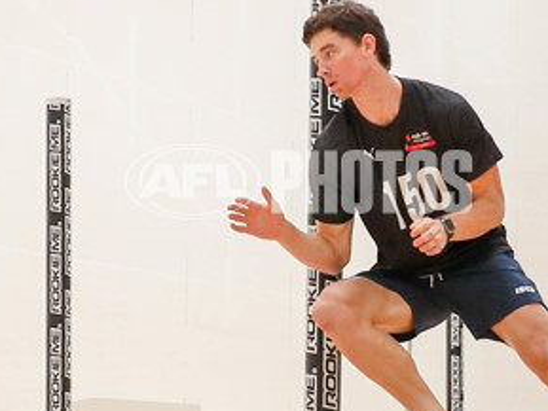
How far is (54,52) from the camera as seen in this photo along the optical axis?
10764mm

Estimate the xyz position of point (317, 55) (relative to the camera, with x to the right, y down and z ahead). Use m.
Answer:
(0.13, -0.45, 4.64)

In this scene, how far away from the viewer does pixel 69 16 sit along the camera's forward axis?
35.7 ft

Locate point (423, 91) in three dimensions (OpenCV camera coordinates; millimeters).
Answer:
(456, -346, 4660)

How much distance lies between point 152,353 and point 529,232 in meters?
5.47

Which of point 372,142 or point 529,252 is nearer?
point 372,142

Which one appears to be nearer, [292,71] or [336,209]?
[336,209]

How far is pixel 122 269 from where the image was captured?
10.9 metres

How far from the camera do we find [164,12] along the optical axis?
11.4 m

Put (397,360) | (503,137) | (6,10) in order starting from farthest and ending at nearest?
1. (503,137)
2. (6,10)
3. (397,360)

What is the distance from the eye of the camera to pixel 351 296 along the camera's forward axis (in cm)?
458

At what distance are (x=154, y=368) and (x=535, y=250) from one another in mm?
5615

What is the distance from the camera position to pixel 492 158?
460cm

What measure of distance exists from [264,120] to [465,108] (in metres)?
7.35

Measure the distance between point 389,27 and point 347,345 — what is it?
9.01 m

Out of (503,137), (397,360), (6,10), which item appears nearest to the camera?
(397,360)

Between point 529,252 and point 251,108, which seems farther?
point 529,252

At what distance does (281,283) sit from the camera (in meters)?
11.9

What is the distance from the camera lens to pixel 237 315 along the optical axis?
38.0 feet

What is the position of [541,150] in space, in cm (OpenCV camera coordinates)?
(272, -56, 1556)

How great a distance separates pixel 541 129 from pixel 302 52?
4.17 m

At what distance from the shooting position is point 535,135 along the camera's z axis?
15.5 m

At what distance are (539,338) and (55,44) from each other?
697 centimetres
